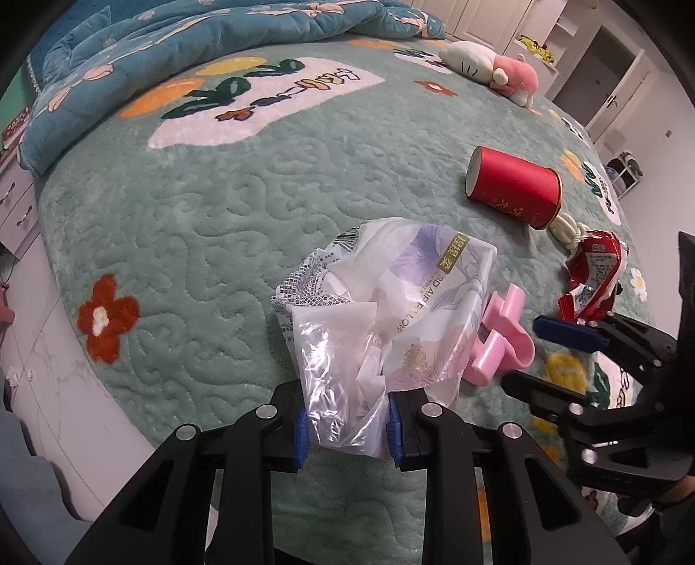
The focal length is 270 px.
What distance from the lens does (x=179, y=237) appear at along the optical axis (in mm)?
147

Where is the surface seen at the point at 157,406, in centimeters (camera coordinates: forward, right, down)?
(12.1, -11.2, 6.4)

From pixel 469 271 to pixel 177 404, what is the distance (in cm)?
16.6

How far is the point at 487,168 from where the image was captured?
179 mm

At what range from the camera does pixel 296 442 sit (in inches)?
2.72

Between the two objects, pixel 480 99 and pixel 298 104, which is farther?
pixel 480 99

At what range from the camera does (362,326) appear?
0.311 feet

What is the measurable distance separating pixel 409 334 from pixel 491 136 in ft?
1.228

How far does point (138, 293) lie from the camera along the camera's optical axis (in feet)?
0.434

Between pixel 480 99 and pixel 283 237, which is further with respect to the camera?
pixel 480 99

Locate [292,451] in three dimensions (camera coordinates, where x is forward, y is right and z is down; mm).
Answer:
(65, -15, 43)

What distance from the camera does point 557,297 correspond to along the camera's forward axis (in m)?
0.190

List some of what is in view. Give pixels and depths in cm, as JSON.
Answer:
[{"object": "crumpled tissue bag", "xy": [390, 314], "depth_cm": 10.0}]

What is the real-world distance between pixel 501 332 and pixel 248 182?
0.652 feet

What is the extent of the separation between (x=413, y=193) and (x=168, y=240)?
18.4 centimetres

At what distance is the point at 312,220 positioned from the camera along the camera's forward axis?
0.548ft

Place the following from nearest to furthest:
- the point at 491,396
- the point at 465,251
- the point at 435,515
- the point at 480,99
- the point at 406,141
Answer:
the point at 435,515 < the point at 465,251 < the point at 491,396 < the point at 406,141 < the point at 480,99

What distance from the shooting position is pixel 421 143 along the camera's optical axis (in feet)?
0.782
